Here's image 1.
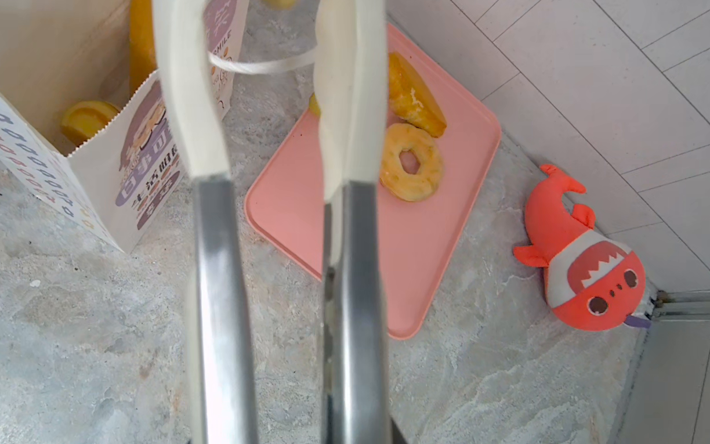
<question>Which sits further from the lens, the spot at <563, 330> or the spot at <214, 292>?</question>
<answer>spot at <563, 330></answer>
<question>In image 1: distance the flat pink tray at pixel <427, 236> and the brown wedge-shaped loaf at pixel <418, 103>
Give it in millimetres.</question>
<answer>171</answer>
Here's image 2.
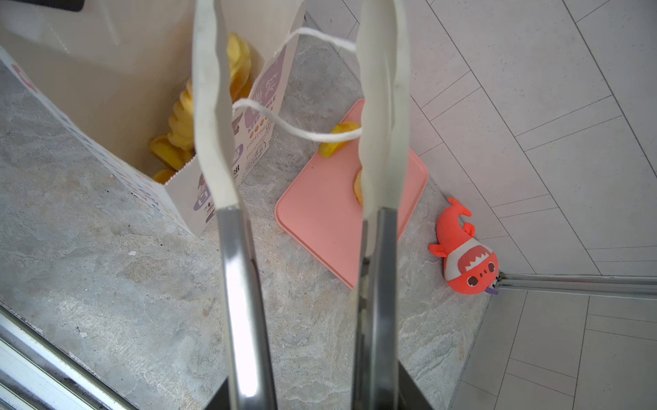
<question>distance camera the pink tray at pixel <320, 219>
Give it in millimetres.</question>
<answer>475</answer>
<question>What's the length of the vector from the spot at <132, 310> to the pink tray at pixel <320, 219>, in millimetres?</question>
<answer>331</answer>
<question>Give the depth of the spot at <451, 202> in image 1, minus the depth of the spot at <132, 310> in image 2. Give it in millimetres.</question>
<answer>260</answer>
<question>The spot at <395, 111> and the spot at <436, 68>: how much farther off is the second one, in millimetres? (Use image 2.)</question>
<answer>412</answer>
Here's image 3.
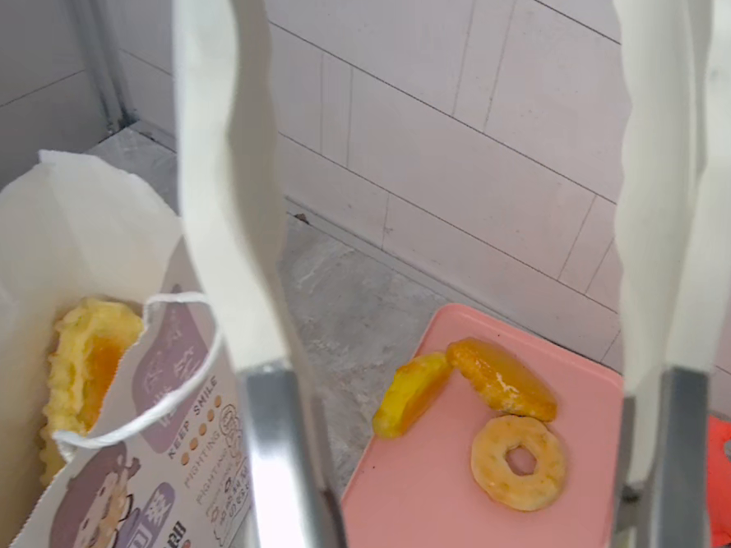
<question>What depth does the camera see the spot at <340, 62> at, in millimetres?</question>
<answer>684</answer>
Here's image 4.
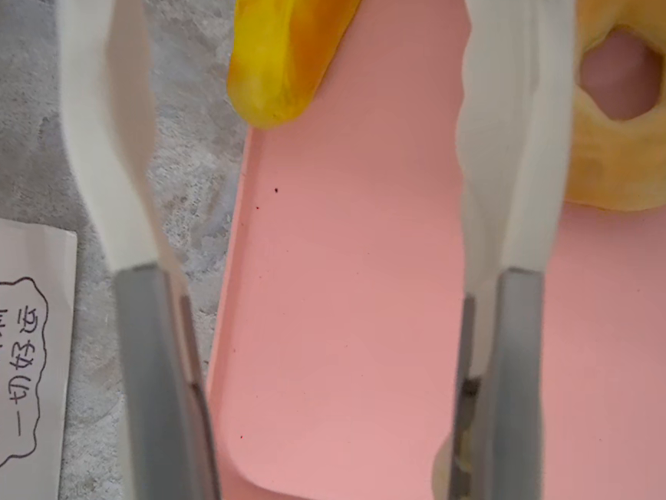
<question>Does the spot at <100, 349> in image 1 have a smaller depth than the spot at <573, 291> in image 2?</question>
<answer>yes</answer>
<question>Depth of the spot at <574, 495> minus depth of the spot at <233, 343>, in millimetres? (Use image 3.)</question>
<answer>468</answer>
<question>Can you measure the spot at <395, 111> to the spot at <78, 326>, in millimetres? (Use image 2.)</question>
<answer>448</answer>
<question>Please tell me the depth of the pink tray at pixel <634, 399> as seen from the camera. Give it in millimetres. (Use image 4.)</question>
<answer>217</answer>
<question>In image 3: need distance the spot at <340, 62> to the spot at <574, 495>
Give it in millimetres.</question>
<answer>512</answer>
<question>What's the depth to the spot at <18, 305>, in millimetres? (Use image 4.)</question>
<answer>220</answer>
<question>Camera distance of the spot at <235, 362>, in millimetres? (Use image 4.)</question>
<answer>241</answer>
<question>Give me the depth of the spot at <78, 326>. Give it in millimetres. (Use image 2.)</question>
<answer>309</answer>
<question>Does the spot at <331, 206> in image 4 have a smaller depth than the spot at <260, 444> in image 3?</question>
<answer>no</answer>
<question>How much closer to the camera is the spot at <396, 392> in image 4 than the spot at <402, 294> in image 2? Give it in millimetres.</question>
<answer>305</answer>
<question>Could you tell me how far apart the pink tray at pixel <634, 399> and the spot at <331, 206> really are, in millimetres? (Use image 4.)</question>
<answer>156</answer>
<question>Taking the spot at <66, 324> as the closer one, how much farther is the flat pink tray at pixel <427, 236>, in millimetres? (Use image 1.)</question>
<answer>209</answer>
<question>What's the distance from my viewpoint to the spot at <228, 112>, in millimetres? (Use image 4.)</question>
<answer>258</answer>
